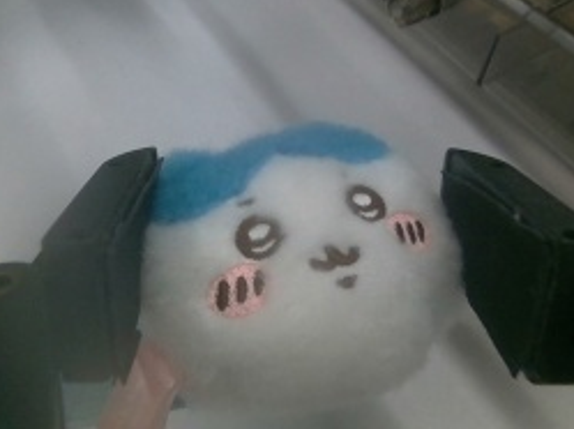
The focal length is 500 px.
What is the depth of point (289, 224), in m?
0.072
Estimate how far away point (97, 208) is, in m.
0.070
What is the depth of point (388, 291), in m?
0.069
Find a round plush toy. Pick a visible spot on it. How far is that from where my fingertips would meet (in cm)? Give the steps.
Where the fingertips would meet: pixel (294, 181), depth ≈ 11.2 cm
Round plush toy: pixel (300, 277), depth ≈ 6.8 cm
Ahead = object depth - fingertip depth = 6.8 - 11.2 = -4.4 cm
Right of the fingertips ≈ -0.3 cm
Down from the fingertips ≈ 1.1 cm
Total distance = √(ahead² + right² + down²) = √((-4.4)² + (-0.3)² + 1.1²) = 4.5 cm
